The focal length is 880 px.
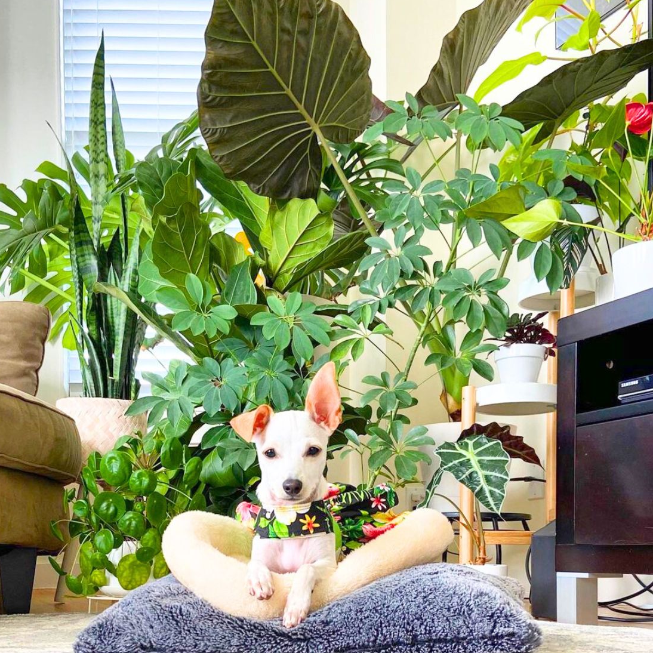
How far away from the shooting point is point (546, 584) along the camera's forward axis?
1779 millimetres

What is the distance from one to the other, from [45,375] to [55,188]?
83 centimetres

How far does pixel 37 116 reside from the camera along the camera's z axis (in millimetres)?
3205

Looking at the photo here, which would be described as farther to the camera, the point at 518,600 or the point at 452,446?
the point at 452,446

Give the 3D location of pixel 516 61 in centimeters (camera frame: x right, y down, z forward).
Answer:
(47, -66, 217)

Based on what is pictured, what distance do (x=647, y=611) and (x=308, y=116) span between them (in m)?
1.42

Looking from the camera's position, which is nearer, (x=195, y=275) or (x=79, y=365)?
(x=195, y=275)

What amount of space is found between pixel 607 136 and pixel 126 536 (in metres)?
1.37

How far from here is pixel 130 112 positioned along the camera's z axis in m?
3.29

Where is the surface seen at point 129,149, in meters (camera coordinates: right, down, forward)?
(-0.73, -0.66, 3.27)

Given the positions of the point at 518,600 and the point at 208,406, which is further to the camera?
the point at 208,406

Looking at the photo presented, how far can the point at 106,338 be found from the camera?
241cm

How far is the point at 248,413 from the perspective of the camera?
975 millimetres

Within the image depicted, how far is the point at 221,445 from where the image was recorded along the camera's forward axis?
1900 millimetres

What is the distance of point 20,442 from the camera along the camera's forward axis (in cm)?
177

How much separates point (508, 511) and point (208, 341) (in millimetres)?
961

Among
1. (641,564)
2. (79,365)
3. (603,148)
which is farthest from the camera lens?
(79,365)

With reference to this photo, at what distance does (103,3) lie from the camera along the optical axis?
10.9ft

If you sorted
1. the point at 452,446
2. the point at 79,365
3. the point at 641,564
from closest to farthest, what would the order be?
1. the point at 641,564
2. the point at 452,446
3. the point at 79,365

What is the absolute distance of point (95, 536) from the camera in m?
1.83

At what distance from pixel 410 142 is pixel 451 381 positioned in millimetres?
639

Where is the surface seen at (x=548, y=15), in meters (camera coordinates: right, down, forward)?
(0.52, -0.74, 2.08)

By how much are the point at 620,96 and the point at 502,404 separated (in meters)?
0.91
